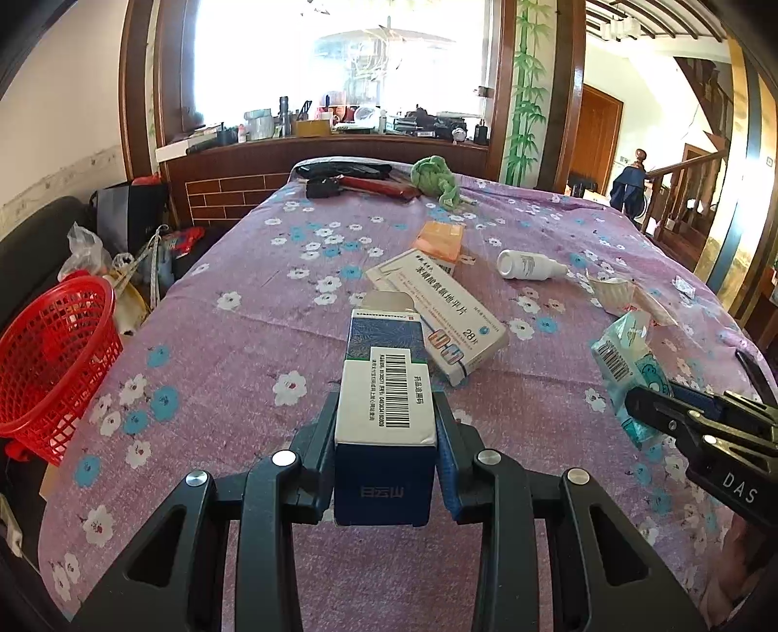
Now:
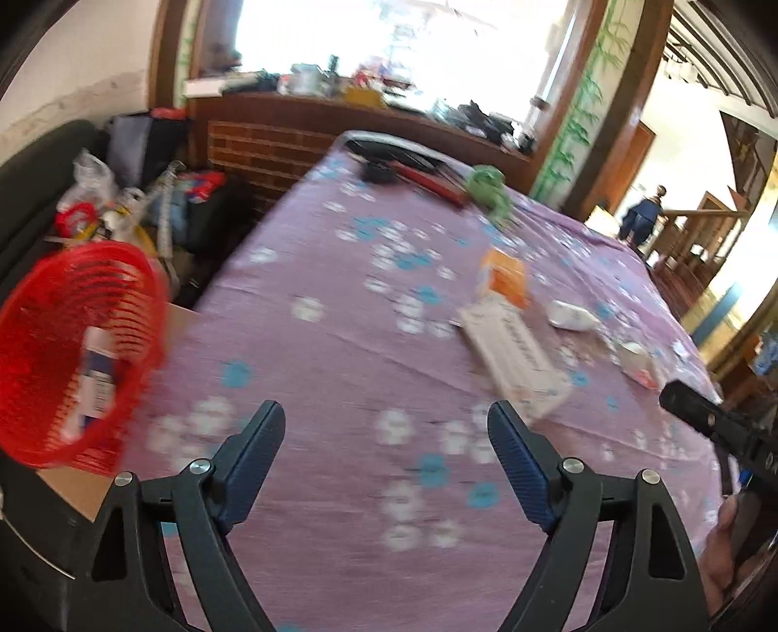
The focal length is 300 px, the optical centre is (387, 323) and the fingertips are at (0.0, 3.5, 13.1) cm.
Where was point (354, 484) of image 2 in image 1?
[236, 443]
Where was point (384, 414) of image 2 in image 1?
[280, 377]
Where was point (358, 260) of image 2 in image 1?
[285, 257]
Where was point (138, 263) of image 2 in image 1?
[99, 286]
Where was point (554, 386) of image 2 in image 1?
[482, 323]
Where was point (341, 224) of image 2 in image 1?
[276, 234]
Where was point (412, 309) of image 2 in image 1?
[330, 286]
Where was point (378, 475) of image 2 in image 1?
[261, 434]
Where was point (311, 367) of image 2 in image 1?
[219, 344]
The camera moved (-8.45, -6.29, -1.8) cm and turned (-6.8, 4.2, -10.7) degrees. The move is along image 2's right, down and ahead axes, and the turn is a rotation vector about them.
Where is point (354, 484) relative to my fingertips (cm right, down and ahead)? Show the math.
Match in image 1: (236, 443)
Lens distortion: too large to triangulate
Depth by eye ~ 15.9 cm
Right of the camera ~ -1.9 cm
Down from the camera ~ 9.6 cm
From the fingertips = (right, down, depth) - fingertips = (-1.9, 9.6, 15.9) - (0.0, 3.5, 13.1) = (-1.9, 6.1, 2.8) cm
Would the fingertips close on that exact spot? no
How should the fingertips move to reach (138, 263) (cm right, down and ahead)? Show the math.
Match in image 1: (99, 286)
Lens distortion: too large to triangulate
Depth by eye ~ 18.3 cm
Right of the camera ~ -20.9 cm
Down from the camera ~ -5.0 cm
From the fingertips = (right, down, depth) - fingertips = (-20.9, -5.0, 18.3) - (0.0, 3.5, 13.1) = (-20.9, -8.5, 5.2) cm
Would the fingertips close on that exact spot? no
